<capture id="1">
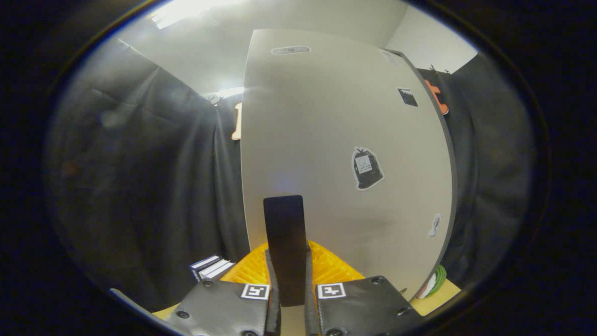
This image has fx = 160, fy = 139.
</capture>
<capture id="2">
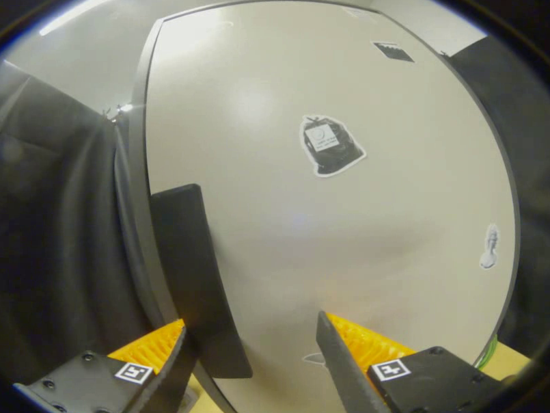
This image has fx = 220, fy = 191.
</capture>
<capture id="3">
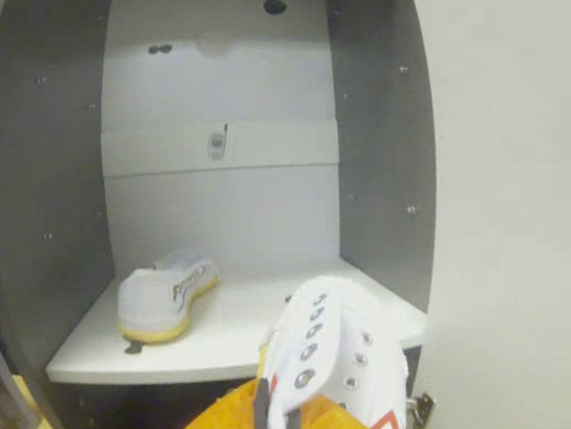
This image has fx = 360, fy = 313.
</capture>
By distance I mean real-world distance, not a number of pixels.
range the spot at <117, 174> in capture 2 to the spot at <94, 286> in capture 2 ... 45.9 centimeters.
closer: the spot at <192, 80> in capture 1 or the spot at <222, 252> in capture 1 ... The spot at <192, 80> in capture 1.
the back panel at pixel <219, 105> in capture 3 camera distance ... 49.3 centimeters.
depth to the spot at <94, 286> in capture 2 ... 47.1 centimeters.
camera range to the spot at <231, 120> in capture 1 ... 93.0 centimeters.
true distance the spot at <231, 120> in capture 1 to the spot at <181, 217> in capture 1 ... 71.7 centimeters.
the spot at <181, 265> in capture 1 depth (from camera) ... 52.2 centimeters.
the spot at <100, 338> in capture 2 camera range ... 39.2 centimeters.
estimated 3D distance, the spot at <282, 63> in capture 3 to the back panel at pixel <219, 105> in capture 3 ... 12.4 centimeters.
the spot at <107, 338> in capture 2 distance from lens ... 41.8 centimeters.
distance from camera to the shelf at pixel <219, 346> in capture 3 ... 27.1 centimeters.
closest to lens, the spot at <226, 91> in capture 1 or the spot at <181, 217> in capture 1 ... The spot at <181, 217> in capture 1.
